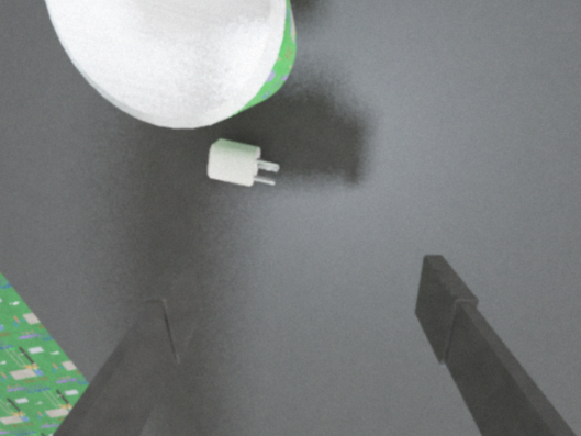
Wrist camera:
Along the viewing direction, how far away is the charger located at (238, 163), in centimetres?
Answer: 18.7 centimetres
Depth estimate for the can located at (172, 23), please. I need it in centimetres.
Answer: 8.4 centimetres
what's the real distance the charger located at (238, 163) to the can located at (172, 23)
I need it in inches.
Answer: 4.1 inches
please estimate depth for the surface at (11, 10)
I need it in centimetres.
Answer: 17.9 centimetres
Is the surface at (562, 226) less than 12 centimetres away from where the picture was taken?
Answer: No
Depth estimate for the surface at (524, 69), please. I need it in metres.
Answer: 0.179 metres
